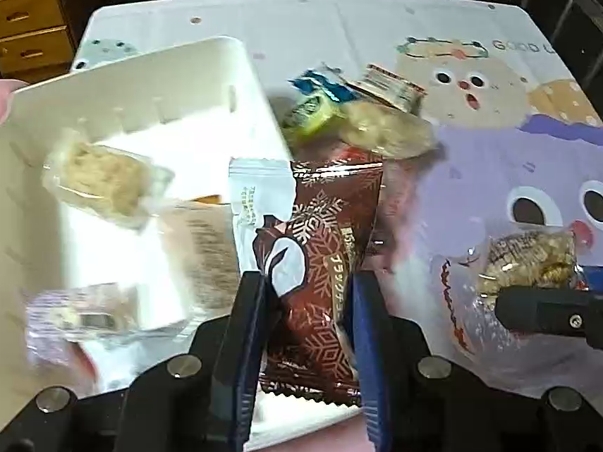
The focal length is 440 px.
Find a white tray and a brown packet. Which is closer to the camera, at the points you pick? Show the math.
White tray: at (188, 107), depth ≈ 41.1 cm
Brown packet: at (309, 250), depth ≈ 12.3 cm
Depths: 12.3 < 41.1
Closer: brown packet
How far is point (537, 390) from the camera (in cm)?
28.4
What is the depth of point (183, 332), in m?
0.24
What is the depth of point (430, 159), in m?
0.41
